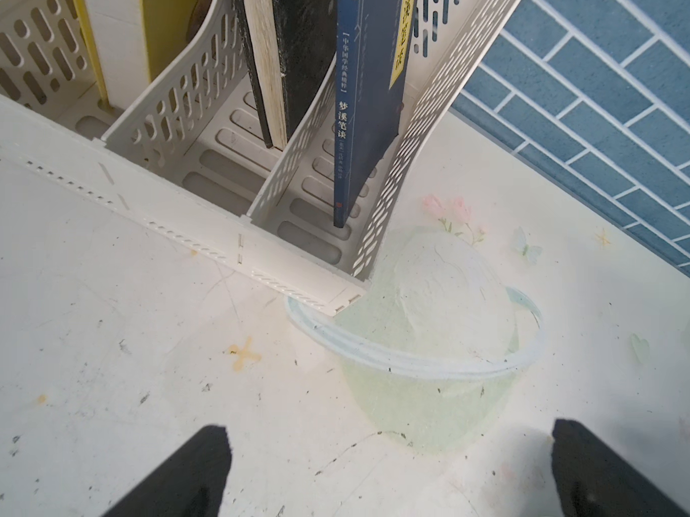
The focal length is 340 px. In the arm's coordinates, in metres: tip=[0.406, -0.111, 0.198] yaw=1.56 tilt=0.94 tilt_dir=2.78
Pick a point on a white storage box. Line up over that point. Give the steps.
White storage box: pixel (175, 161)
Spot straight below the gripper: (281, 400)
Error right in the image: about -0.101 m
Error up in the image: about 0.162 m
Image right, in the arm's axes = (cos(yaw), sin(yaw)) = (cos(1.56), sin(1.56)) = (0.011, 1.000)
Image up, in the arm's axes = (-sin(yaw), cos(yaw)) = (-1.000, 0.011)
Move = error right * image right + error up * image up = -0.101 * (0.011, 1.000) + 0.162 * (-1.000, 0.011) = (-0.163, -0.099) m
Target = tip + move = (0.406, -0.111) + (-0.163, -0.099) = (0.243, -0.210) m
Length of the move = sqrt((-0.163)^2 + (-0.099)^2) = 0.191 m
Lined up already (within 0.02 m)? 0.191 >= 0.02, so no
